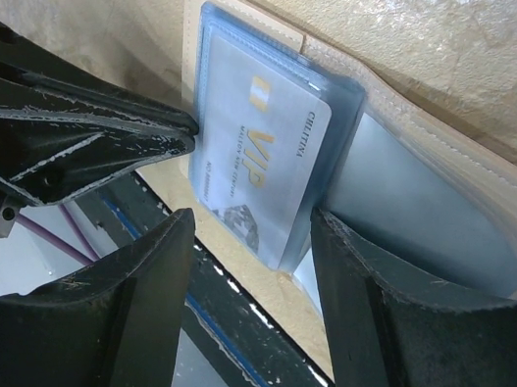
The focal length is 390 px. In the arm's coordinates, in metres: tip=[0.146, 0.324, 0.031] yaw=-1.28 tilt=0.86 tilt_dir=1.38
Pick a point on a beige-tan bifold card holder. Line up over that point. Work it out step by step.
Beige-tan bifold card holder: at (415, 186)
Going straight down, the gripper lands at: (266, 207)
Error right in the image ≈ 0.051 m
Error up in the image ≈ 0.028 m
Image right, in the arm's axes = (cos(yaw), sin(yaw)) = (cos(-1.28), sin(-1.28)) = (0.287, -0.958)
Image up, in the arm's axes = (-sin(yaw), cos(yaw)) = (0.958, 0.287)
Move = error right × image right + error up × image up = 0.051 × (0.287, -0.958) + 0.028 × (0.958, 0.287) = (0.041, -0.041) m
New position = tip + move = (0.146, 0.324) + (0.041, -0.041) = (0.187, 0.283) m
Length of the move = √(0.041² + (-0.041)²) = 0.058 m
Already lined up (within 0.02 m)? 0.058 ≥ 0.02, so no
